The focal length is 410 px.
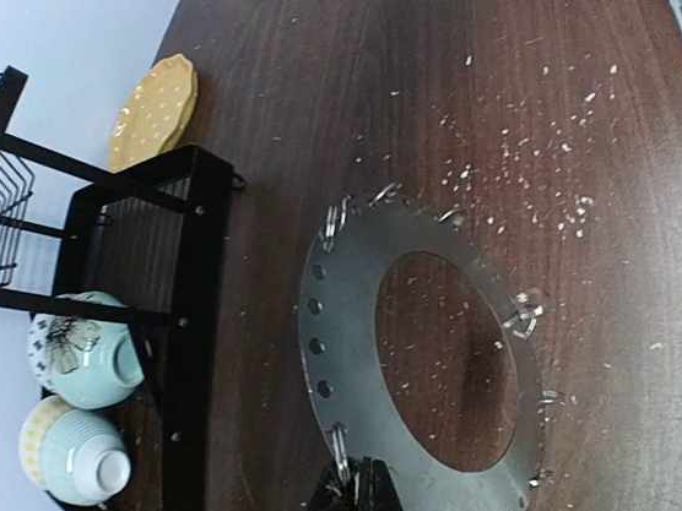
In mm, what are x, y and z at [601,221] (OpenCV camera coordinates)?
(166, -23, 226)

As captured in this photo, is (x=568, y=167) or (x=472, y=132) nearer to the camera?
(x=568, y=167)

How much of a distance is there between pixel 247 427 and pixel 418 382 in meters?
0.161

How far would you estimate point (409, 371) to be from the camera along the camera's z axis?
270mm

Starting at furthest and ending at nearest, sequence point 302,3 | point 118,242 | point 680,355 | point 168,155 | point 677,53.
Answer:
point 118,242 → point 302,3 → point 168,155 → point 677,53 → point 680,355

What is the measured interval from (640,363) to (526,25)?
0.270 metres

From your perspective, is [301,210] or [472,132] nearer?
[472,132]

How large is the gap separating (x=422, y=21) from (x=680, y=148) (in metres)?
0.245

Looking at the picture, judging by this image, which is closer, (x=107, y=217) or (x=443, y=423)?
(x=443, y=423)

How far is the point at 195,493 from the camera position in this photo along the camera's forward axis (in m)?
0.303

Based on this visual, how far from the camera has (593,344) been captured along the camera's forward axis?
8.41 inches

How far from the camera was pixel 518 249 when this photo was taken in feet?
0.825

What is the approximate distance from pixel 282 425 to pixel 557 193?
10.62 inches

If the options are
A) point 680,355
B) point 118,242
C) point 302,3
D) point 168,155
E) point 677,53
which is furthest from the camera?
point 118,242

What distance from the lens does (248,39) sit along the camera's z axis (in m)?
0.463

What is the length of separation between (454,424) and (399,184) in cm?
17.8

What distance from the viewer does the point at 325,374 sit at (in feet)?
0.343

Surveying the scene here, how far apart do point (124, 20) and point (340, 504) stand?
2.434ft

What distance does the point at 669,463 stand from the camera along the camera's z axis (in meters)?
0.169

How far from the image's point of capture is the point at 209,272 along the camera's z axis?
1.132 feet

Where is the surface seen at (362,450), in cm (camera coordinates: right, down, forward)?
(0.5, 5.0, 9.8)

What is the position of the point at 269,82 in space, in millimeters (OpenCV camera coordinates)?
(-78, -188, 418)

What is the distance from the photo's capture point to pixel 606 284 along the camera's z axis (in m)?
0.217
